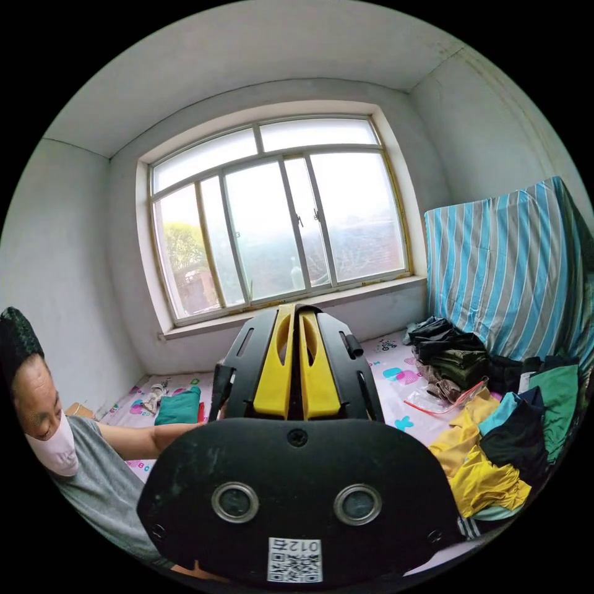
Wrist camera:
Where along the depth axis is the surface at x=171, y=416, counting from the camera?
Approximately 0.79 meters.
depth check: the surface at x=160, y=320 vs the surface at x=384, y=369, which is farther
The surface at x=160, y=320.
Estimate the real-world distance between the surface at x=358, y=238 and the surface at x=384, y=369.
Approximately 1.18 meters.
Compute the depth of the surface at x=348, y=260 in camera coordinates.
Approximately 1.58 meters.
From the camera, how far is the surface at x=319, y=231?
Approximately 1.49 meters.
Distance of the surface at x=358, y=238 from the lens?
Approximately 1.53 meters.
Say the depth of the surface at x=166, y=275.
Approximately 1.49 meters.
